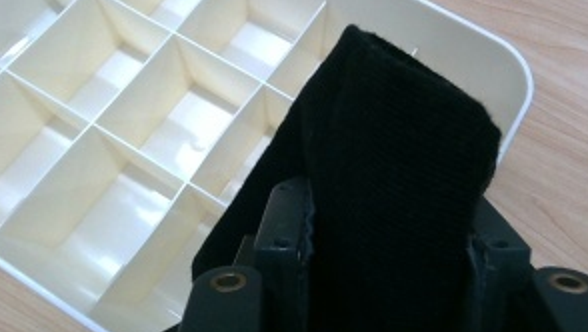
Please identify which of pixel (x=211, y=35) and pixel (x=277, y=287) is nearest the camera.
pixel (x=277, y=287)

How far does pixel (x=559, y=87) lie from the point of view of this shot (cm)? Digits only.
27.6

Check which of pixel (x=3, y=169) and pixel (x=67, y=297) is farther from the camera.
pixel (x=3, y=169)

What is the distance between pixel (x=559, y=87) and pixel (x=535, y=41), measured point to point (cm)? Digits only.
3.8

Is pixel (x=301, y=67) less than 10 centimeters away from where the picture was taken?
nope

What distance is pixel (x=535, y=41) from the camera at (cm)? Digits only.
29.1

